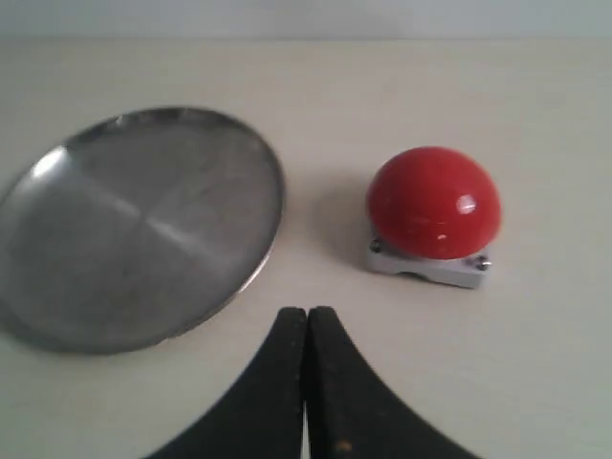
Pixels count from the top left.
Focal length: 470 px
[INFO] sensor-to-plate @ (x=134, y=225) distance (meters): 0.402
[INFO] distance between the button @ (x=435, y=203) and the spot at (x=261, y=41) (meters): 0.349
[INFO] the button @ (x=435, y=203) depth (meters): 0.297
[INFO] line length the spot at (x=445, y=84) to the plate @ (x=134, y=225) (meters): 0.323
